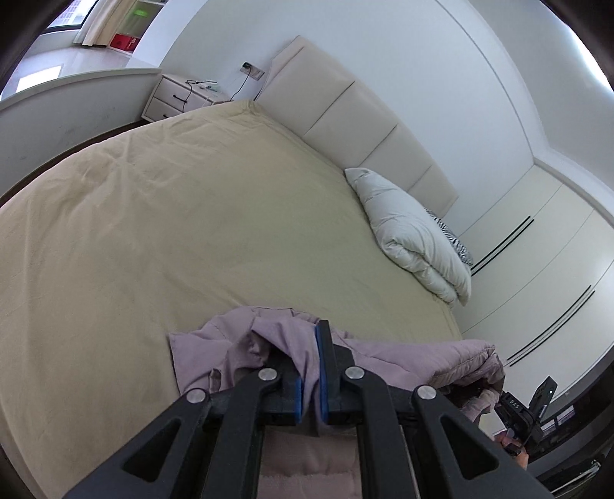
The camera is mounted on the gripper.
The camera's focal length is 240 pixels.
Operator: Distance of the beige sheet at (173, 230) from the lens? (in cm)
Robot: approximately 30 centimetres
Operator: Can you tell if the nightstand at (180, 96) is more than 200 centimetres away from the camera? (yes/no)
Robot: no
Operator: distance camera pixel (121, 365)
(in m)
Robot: approximately 0.15 metres
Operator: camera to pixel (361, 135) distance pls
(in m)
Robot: approximately 1.40 metres
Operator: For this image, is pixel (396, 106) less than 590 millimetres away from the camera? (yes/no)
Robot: no
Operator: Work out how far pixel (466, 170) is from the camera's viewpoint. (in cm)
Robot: approximately 162 centimetres
